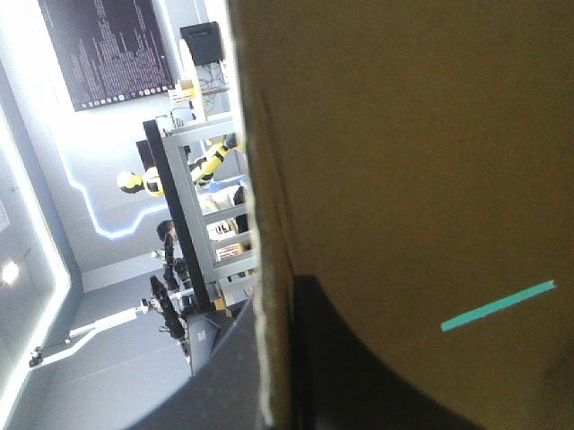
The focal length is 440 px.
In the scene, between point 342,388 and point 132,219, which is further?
point 132,219

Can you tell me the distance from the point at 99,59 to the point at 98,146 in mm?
821

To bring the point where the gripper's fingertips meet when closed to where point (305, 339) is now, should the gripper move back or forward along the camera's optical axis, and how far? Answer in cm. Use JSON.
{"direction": "back", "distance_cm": 3.4}

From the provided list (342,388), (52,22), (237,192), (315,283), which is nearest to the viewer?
(342,388)

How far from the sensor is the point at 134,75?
4.273 m

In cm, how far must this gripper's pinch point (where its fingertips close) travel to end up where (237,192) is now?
280.3

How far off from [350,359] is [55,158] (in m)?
4.808

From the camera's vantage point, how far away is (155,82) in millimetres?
4325

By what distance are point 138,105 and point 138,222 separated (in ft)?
3.940

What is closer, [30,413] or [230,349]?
[230,349]

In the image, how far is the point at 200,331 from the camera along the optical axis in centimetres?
141.6

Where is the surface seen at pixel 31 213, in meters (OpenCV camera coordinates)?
(-2.367, 0.194, 4.216)

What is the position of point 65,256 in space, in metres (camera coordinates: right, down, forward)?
(-2.174, 0.638, 4.474)

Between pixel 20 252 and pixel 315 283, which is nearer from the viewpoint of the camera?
pixel 315 283

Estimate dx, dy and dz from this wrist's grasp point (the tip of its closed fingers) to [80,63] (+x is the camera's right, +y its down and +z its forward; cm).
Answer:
(-188.7, -124.1, 403.7)

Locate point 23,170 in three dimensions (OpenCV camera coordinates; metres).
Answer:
(-2.385, -0.207, 4.118)

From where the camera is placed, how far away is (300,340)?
9.2 cm

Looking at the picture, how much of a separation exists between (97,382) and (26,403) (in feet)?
1.595

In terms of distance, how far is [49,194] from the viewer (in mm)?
4387

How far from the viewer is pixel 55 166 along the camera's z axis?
4.343 m

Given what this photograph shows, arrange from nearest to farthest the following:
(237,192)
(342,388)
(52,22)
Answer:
(342,388), (237,192), (52,22)

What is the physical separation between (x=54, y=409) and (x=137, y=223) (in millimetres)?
1876

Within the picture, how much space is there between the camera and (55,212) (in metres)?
4.424

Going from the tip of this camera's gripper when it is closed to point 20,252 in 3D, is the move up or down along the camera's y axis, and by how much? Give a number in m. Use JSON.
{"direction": "down", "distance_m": 0.492}

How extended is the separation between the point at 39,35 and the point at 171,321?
3612mm

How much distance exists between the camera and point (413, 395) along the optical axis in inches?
2.59

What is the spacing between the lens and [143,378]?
330.2 cm
